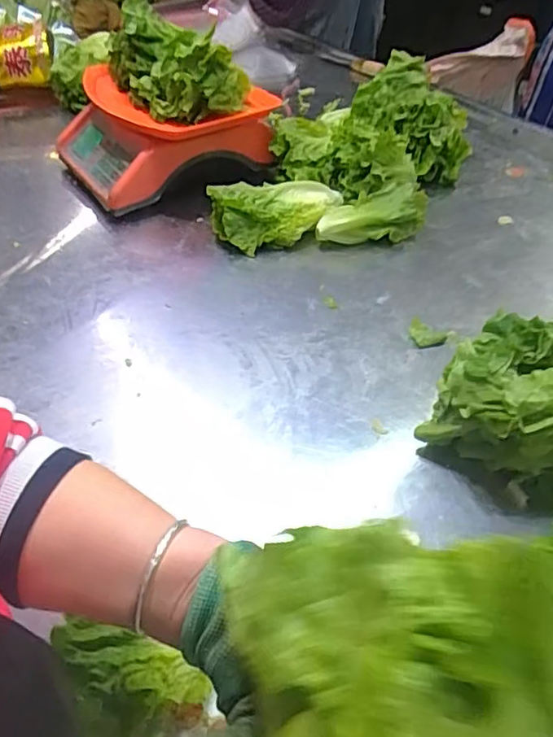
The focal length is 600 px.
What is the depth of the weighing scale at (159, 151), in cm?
94.0
